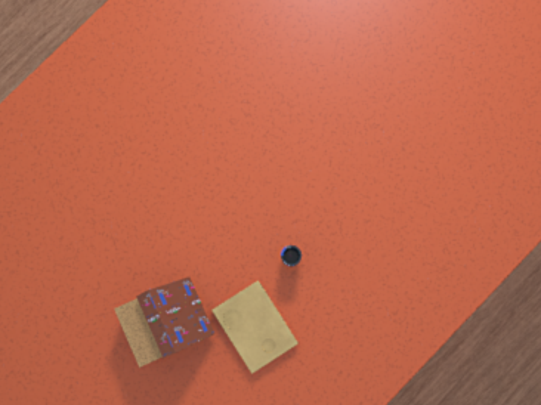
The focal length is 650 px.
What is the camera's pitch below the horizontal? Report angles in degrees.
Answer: 82°
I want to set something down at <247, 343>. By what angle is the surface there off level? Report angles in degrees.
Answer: 0°
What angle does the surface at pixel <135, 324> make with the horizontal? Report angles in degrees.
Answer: 0°
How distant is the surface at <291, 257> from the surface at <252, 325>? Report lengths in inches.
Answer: 5.3 inches
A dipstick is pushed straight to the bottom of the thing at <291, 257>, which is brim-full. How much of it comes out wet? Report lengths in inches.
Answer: 2.0 inches
